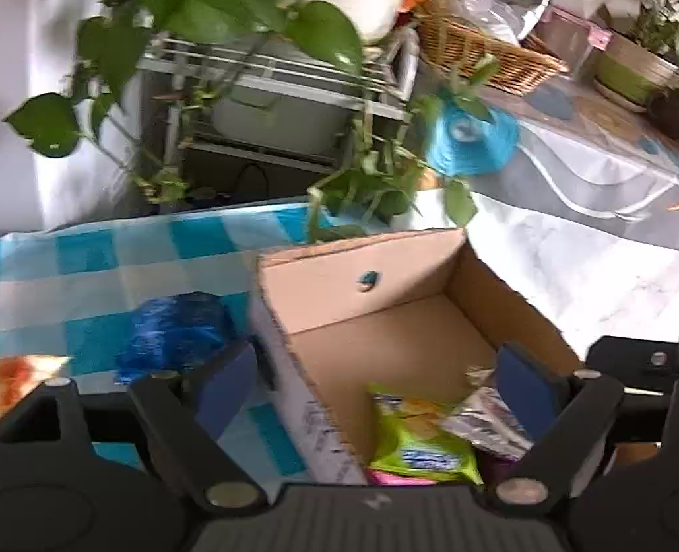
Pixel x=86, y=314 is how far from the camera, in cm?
~34cm
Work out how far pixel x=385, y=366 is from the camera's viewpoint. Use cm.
~36cm
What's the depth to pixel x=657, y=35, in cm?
~59cm
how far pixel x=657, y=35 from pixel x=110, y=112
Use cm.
~80cm
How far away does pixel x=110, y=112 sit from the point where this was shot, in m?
~0.50m
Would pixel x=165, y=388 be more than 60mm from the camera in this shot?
yep
